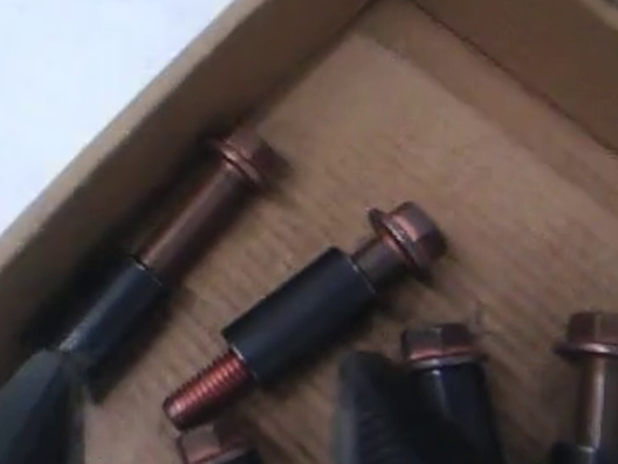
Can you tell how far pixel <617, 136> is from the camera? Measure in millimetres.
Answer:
Roughly 212 millimetres from the viewpoint.
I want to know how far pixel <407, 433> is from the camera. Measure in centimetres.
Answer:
Estimated at 9.6 centimetres.
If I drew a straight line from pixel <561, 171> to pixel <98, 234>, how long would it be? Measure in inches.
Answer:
Somewhere around 4.4 inches.
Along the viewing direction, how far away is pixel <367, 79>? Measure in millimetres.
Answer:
I'd say 221 millimetres.
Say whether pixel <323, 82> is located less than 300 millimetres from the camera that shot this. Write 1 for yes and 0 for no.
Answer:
1
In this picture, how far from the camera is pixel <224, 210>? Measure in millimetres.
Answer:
I'd say 210 millimetres.
